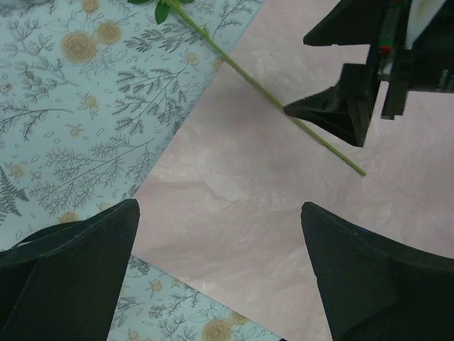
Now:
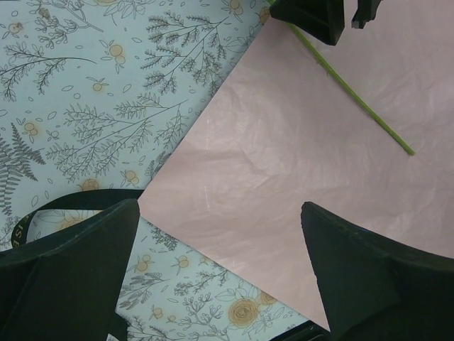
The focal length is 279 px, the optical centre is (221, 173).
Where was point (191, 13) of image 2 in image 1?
[154, 66]
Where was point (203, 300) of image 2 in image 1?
[177, 322]
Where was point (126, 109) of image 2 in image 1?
[100, 149]
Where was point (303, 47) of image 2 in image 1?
[254, 88]
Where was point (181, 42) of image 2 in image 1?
[147, 90]
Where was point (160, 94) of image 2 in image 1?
[130, 135]
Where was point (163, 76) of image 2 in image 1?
[131, 120]
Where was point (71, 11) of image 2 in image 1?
[52, 72]
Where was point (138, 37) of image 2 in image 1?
[109, 89]
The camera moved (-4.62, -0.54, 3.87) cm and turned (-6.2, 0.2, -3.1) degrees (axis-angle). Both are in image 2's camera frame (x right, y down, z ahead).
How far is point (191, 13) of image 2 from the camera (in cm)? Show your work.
Same point in image 1: (154, 66)
Lens distortion: small
With the camera's turn undone = (154, 66) rotated by (6.2, -0.2, 3.1) degrees = (157, 26)
Shift in x = 157 - 191 = -34 px
Pixels from centre = 157 - 221 = -64 px
Depth = (focal length * move right - pixels from centre * move ahead) / shift = (279 * (-4.62) - (-64) * 3.87) / (-34) = (-1288.98 - (-247.68)) / (-34) = -1041.3 / (-34) = 30.6 cm
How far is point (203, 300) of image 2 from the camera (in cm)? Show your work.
Same point in image 1: (177, 322)
Lens distortion: small
With the camera's turn undone = (177, 322) rotated by (6.2, -0.2, 3.1) degrees = (171, 283)
Shift in x = 171 - 203 = -32 px
Pixels from centre = 171 - 221 = -50 px
Depth = (focal length * move right - pixels from centre * move ahead) / shift = (279 * (-4.62) - (-50) * 3.87) / (-32) = (-1288.98 - (-193.5)) / (-32) = -1095.48 / (-32) = 34.2 cm
